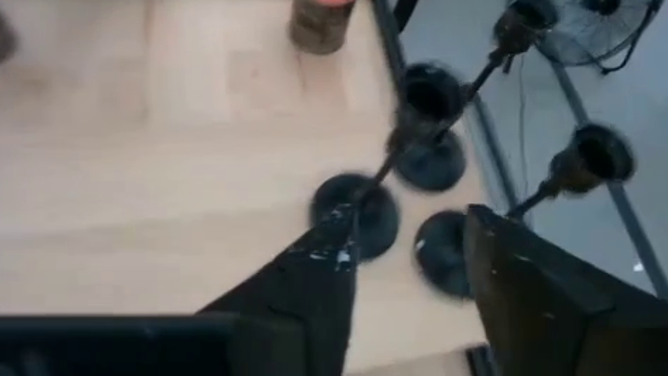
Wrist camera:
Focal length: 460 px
Looking at this photo, what's the depth of the black candle stick holder at (595,161) (centimeters)? No need to be exact. Say it as you would aloud.
Answer:
Twenty-one centimetres.
How far laterally do the gripper fingers have to travel to be aligned with the black candle stick holder at (595,161) (centimeters)? No need to be exact. Say it as you would aloud.
Answer:
Ten centimetres right.
